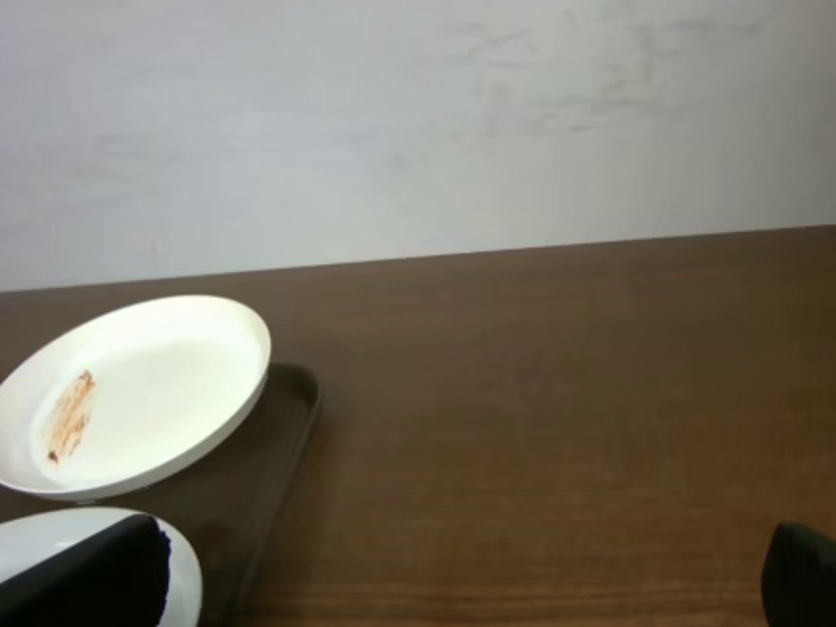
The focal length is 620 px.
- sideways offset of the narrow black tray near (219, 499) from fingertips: Left by 140 millimetres
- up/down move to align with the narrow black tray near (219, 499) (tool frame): Down by 168 millimetres
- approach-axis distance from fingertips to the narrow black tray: 206 millimetres
